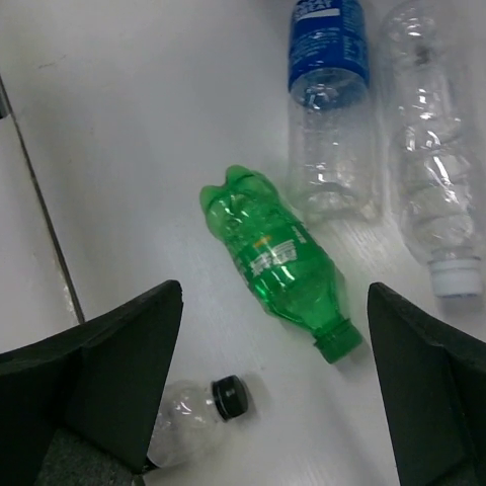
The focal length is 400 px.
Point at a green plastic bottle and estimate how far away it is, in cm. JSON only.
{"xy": [285, 267], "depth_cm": 26.8}
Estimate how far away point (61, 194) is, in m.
0.419
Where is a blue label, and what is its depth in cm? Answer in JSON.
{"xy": [327, 27], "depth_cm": 29.4}
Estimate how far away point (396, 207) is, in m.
0.309
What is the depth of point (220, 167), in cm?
36.6
